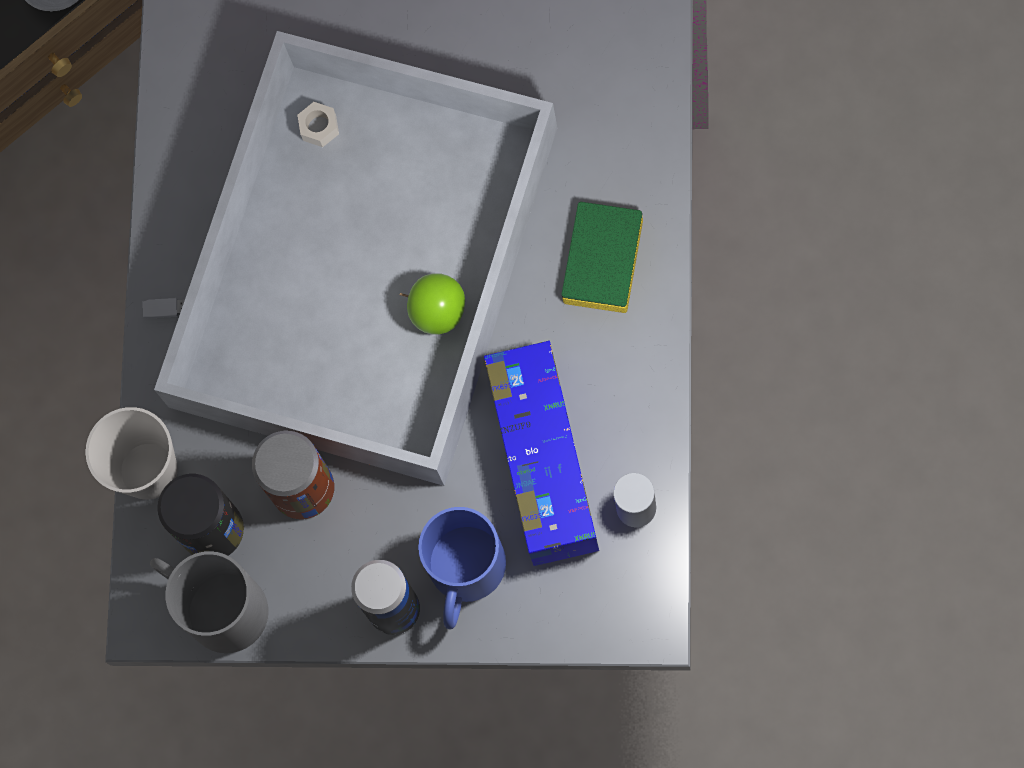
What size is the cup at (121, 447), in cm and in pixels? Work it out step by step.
True size ≈ 9.3 cm
Opposite edges: (89, 436), (177, 466)
Size in the image = sqrt((177 - 89)^2 + (466 - 436)^2) = 93 px
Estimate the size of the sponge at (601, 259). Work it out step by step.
True size ≈ 10.9 cm
Opposite edges: (593, 308), (611, 206)
Size in the image = sqrt((611 - 593)^2 + (308 - 206)^2) = 104 px
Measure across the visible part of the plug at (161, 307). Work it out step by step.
True size ≈ 4.2 cm
Opposite edges: (143, 309), (182, 306)
Size in the image = sqrt((182 - 143)^2 + (309 - 306)^2) = 39 px
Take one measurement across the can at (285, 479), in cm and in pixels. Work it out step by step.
True size ≈ 6.4 cm
Opposite edges: (266, 493), (320, 456)
Size in the image = sqrt((320 - 266)^2 + (493 - 456)^2) = 65 px
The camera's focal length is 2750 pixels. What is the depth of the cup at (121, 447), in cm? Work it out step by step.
Distance = focal length * true size / size in the image = 2750 * 9.3 / 93 = 275.0 cm
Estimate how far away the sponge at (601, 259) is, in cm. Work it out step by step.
Distance = focal length * true size / size in the image = 2750 * 10.9 / 104 = 288.2 cm
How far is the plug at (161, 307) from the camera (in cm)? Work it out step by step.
Distance = focal length * true size / size in the image = 2750 * 4.2 / 39 = 296.2 cm
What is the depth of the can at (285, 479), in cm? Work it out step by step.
Distance = focal length * true size / size in the image = 2750 * 6.4 / 65 = 270.8 cm
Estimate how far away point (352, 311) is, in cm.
284.8
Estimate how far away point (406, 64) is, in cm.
291.5
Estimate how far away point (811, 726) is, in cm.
365.1
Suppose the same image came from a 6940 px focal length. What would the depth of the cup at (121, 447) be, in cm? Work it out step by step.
Distance = focal length * true size / size in the image = 6940 * 9.3 / 93 = 694.0 cm
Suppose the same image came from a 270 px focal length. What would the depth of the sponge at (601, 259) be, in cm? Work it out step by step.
Distance = focal length * true size / size in the image = 270 * 10.9 / 104 = 28.3 cm
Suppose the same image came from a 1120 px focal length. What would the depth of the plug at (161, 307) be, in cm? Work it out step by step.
Distance = focal length * true size / size in the image = 1120 * 4.2 / 39 = 120.6 cm
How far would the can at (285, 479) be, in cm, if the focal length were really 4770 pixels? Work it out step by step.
Distance = focal length * true size / size in the image = 4770 * 6.4 / 65 = 469.7 cm
